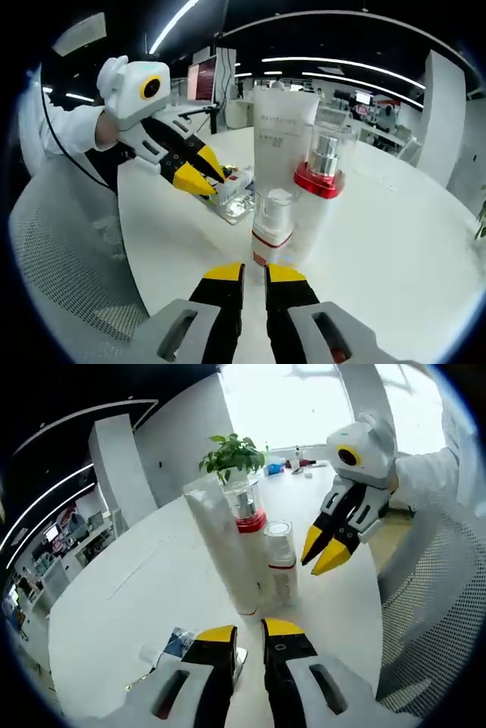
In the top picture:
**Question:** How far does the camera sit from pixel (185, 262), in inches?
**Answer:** 7.2

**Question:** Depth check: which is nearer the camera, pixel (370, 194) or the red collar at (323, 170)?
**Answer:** red collar at (323, 170)

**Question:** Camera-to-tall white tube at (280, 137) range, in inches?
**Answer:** 5.2

